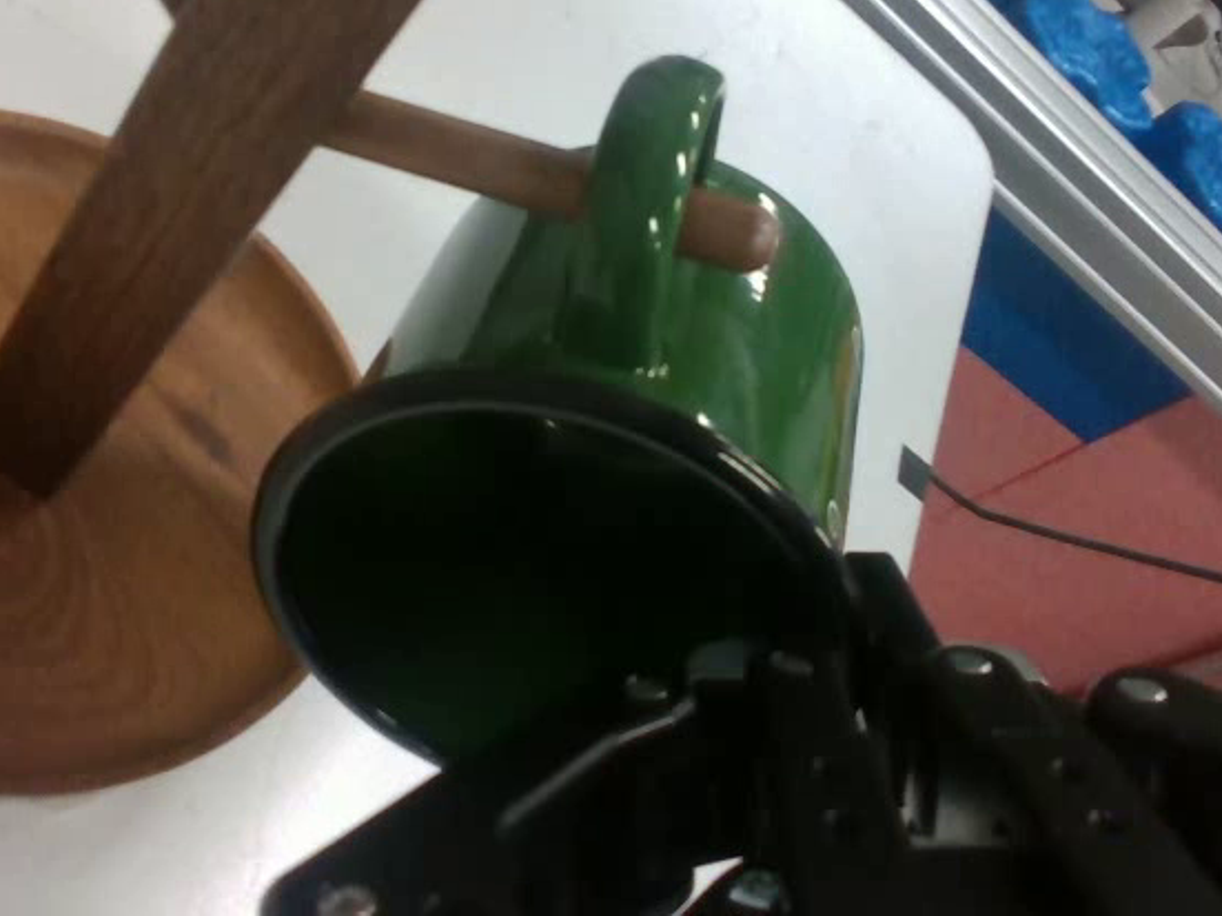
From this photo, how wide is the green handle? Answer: Edge to edge, the green handle spans 0.011 meters.
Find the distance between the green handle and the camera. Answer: From the look of it, the green handle is 0.152 meters from the camera.
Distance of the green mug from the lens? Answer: The camera is separated from the green mug by 0.213 meters.
